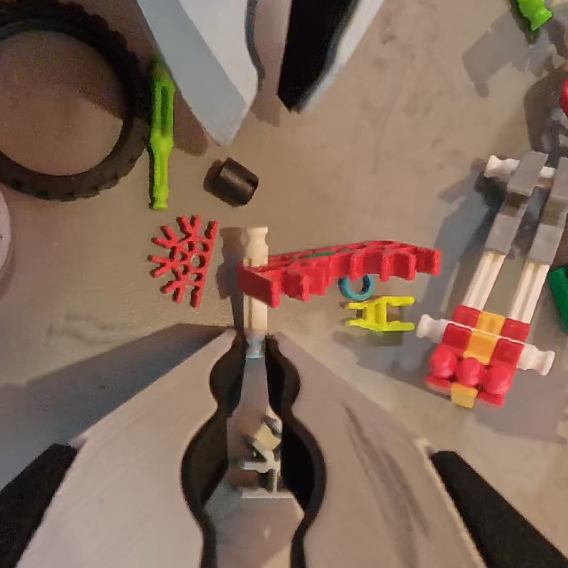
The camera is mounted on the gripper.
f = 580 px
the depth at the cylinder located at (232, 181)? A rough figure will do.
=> 15 cm.
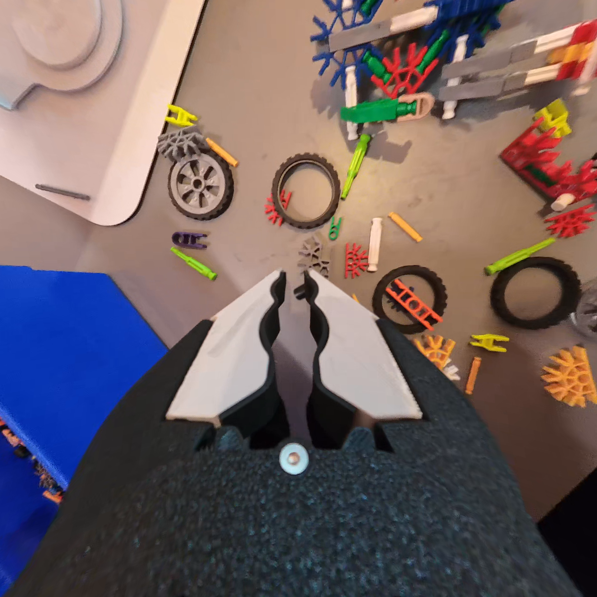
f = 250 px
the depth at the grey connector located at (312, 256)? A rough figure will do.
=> 17 cm.
